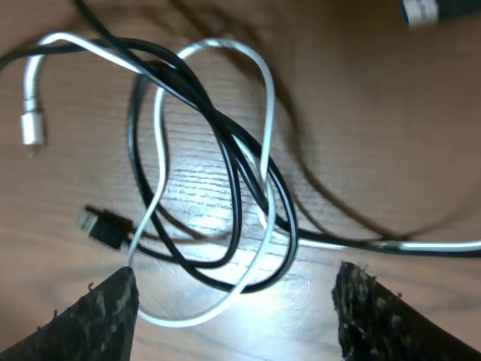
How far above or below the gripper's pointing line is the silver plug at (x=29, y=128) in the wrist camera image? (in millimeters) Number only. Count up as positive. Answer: +19
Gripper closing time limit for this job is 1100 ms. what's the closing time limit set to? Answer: The gripper closing time limit is 1100 ms.
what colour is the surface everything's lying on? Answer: Brown
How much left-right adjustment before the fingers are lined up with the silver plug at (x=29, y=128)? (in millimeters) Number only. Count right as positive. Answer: -119
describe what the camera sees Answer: A black cable and a white cable are loosely tangled on a brown surface, with a few connectors around them and two dark gripper jaws at the bottom edge.
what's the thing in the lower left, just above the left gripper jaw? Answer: It's a black USB-style plug with a metal end.
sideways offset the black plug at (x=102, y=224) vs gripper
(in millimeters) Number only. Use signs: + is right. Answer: -81
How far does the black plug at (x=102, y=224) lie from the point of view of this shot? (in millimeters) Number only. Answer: 205
